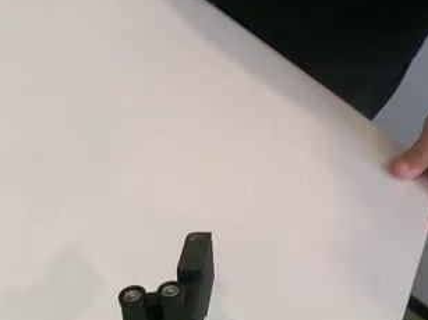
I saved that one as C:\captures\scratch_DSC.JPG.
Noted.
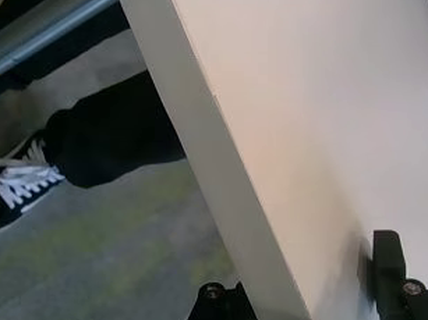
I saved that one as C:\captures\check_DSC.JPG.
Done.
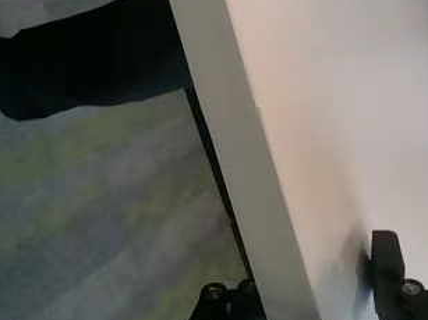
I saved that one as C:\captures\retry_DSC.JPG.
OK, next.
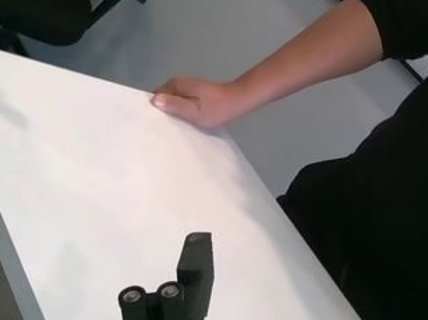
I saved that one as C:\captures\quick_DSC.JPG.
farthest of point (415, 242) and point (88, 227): point (415, 242)
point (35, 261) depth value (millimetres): 363
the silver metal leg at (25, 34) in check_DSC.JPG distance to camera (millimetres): 420
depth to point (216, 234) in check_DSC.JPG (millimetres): 1430
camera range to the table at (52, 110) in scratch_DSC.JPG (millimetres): 318
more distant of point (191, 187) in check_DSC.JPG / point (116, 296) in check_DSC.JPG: point (191, 187) in check_DSC.JPG
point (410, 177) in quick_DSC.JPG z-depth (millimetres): 636
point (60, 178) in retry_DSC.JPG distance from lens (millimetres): 1181
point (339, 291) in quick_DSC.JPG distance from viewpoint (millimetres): 646
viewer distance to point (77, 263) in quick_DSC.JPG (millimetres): 388
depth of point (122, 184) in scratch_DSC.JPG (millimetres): 299
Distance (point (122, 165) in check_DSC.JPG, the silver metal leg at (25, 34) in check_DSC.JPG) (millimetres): 480
